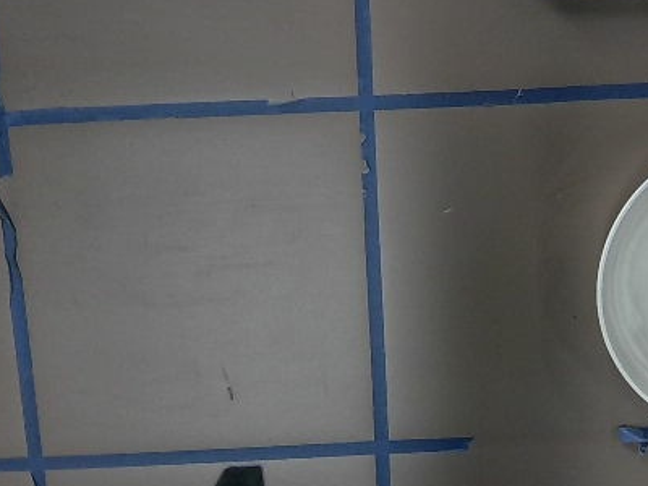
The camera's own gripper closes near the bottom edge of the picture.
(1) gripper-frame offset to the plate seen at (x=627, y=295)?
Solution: Right 12.2 centimeters, down 3.4 centimeters, forward 34.5 centimeters.
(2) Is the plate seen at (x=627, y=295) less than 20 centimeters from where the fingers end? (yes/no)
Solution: No.
